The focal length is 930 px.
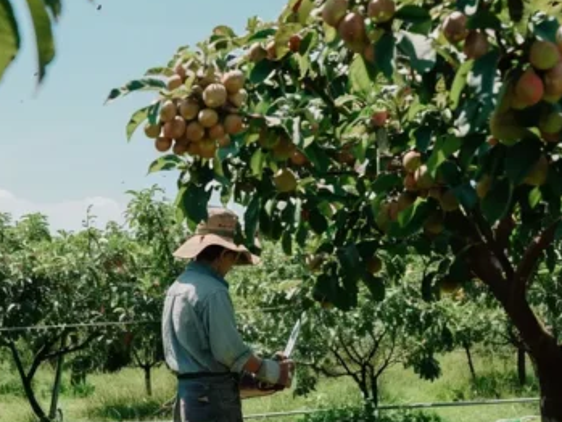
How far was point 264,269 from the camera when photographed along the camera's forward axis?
10095 millimetres

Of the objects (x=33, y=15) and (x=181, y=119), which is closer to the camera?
(x=33, y=15)

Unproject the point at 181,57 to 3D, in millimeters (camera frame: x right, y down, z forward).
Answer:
(-254, -392, 2358)

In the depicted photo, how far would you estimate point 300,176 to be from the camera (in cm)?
280

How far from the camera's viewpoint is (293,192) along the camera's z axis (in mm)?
2683

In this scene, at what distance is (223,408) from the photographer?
3.55 meters

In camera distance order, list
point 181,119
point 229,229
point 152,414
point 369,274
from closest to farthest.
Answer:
point 181,119
point 369,274
point 229,229
point 152,414

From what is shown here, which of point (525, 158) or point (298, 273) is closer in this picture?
point (525, 158)

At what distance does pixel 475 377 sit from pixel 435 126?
1099 cm

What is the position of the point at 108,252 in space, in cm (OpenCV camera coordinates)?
(-168, 40, 903)

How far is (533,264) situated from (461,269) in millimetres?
252

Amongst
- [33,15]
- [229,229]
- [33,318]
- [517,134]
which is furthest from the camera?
[33,318]

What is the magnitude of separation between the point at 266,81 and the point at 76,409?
30.5 ft

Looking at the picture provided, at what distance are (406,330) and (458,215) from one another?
712 centimetres

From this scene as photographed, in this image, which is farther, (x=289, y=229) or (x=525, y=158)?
(x=289, y=229)

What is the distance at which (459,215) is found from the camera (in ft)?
8.31

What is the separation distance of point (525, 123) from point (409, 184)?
65 centimetres

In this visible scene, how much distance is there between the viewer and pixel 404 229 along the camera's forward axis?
7.42 ft

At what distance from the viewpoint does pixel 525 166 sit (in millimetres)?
1683

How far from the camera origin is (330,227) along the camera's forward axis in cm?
287

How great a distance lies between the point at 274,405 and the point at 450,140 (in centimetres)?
928

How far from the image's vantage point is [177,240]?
9135 millimetres

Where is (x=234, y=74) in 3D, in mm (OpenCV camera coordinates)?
(-110, -321, 2188)
